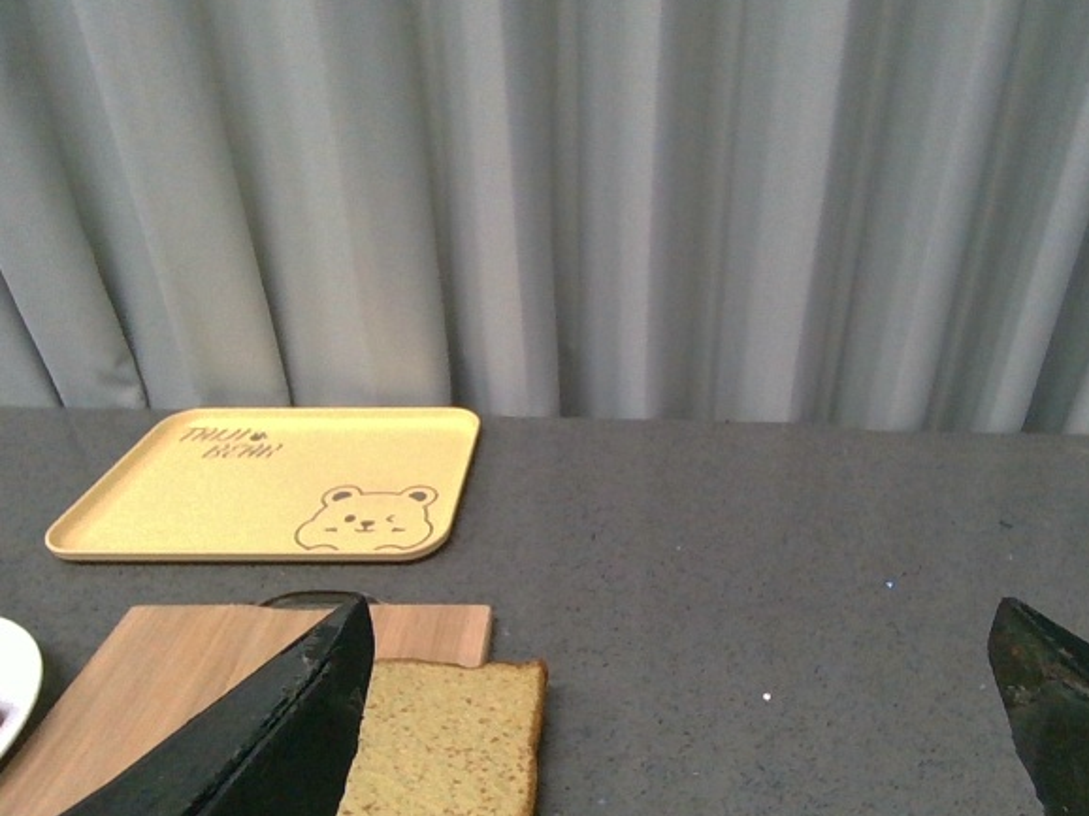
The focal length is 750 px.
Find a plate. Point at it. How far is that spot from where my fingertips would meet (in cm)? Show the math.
Where the fingertips would meet: pixel (662, 616), depth ~ 10.0 cm
Plate: pixel (245, 485), depth ~ 64.0 cm
Ahead = object depth - fingertip depth = 64.0 - 10.0 = 54.0 cm
Right of the fingertips ~ -31.4 cm
Down from the fingertips ~ 0.9 cm
Total distance = sqrt(ahead**2 + right**2 + down**2) = sqrt(54.0**2 + (-31.4)**2 + 0.9**2) = 62.5 cm
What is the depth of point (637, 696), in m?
0.444
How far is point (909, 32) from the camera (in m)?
0.600
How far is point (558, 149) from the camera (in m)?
0.660
